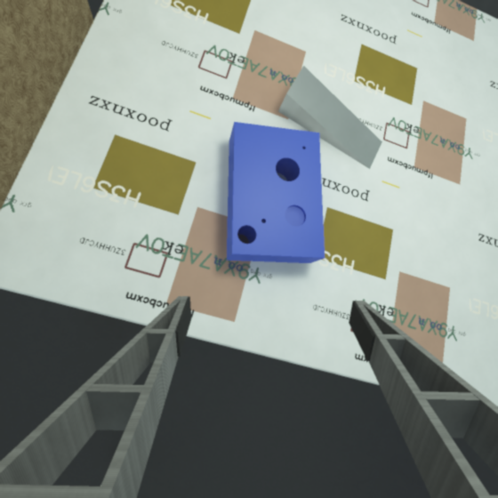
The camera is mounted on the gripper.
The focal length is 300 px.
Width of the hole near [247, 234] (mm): 21 mm
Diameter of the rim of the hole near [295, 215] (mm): 25 mm
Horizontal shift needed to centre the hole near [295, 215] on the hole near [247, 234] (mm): 62 mm
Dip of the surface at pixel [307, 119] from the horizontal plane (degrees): 89 deg
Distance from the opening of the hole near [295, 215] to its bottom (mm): 5 mm
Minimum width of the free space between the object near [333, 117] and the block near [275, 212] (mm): 28 mm
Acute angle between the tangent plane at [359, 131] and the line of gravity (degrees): 77 deg
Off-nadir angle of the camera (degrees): 16 deg
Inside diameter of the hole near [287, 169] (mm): 30 mm
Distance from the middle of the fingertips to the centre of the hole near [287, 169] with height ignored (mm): 178 mm
